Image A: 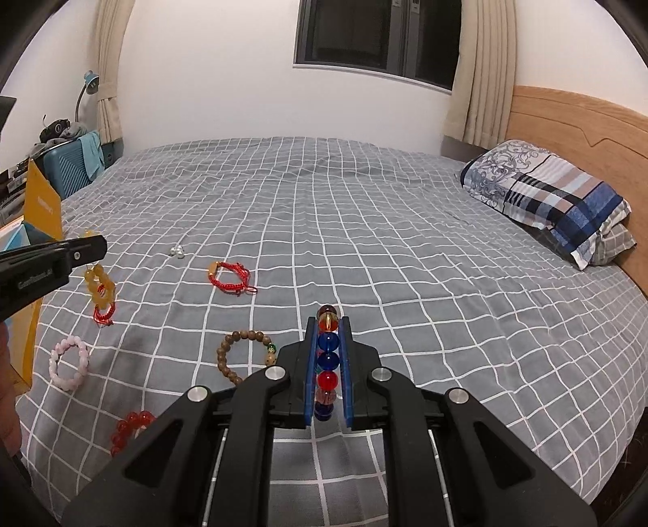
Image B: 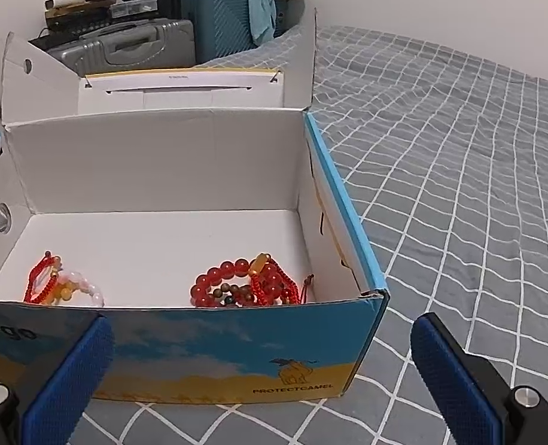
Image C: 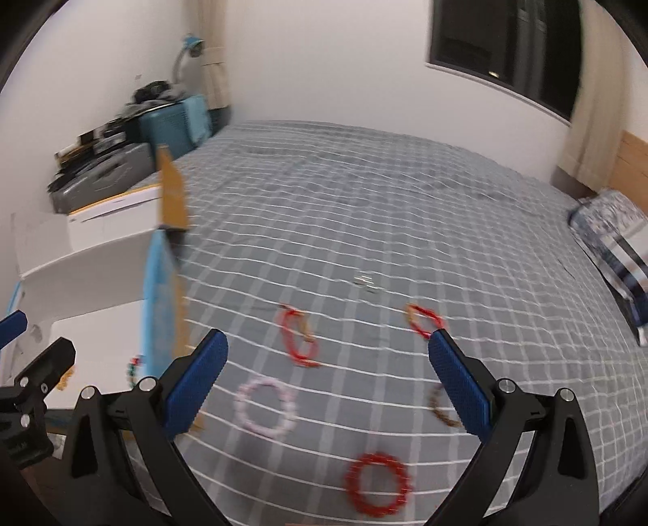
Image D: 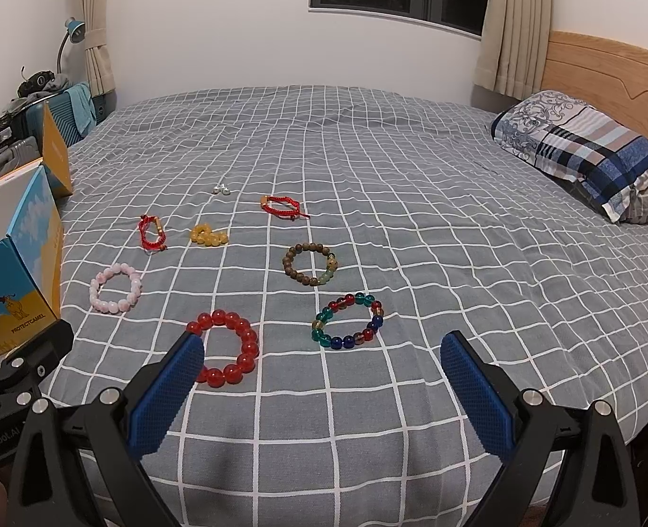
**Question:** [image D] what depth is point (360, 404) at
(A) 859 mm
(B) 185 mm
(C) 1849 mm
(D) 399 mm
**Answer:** (B)

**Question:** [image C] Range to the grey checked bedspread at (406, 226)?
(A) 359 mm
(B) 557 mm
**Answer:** (B)

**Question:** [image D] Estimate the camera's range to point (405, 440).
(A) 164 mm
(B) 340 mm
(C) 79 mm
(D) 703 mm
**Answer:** (A)

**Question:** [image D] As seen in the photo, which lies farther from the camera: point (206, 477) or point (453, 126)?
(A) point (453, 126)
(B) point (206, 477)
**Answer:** (A)

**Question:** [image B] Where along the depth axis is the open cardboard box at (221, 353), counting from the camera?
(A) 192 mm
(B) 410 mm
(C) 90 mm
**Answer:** (A)

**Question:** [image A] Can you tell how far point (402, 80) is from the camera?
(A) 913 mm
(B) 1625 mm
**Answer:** (A)

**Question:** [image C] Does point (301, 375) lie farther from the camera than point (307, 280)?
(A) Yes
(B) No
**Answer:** (B)

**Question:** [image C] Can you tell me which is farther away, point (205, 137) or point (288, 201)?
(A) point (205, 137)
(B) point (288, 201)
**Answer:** (A)

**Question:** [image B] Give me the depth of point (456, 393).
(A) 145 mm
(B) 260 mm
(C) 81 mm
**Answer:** (C)

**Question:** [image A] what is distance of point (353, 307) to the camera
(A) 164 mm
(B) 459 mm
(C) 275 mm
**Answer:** (C)

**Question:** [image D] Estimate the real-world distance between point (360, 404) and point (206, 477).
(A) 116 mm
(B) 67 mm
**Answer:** (A)

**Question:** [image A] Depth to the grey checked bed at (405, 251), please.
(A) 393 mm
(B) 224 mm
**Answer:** (A)

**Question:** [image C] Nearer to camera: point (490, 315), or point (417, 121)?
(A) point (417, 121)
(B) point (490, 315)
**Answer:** (B)

